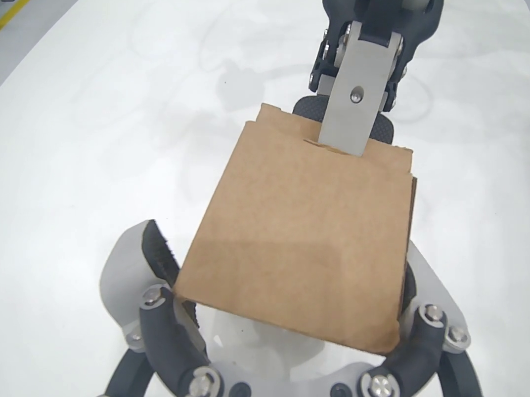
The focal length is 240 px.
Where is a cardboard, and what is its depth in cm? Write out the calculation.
Pixel: (300, 243)
Edge pixels: (212, 197), (405, 257)
Size in the image = sqrt((405 - 212)^2 + (257 - 197)^2) = 202 px
Real size ≈ 8.2 cm
Distance = focal length * real size / size in the image = 240 * 8.2 / 202 = 9.7 cm
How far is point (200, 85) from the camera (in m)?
0.210
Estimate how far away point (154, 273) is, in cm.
8.3
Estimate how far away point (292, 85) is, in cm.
22.2
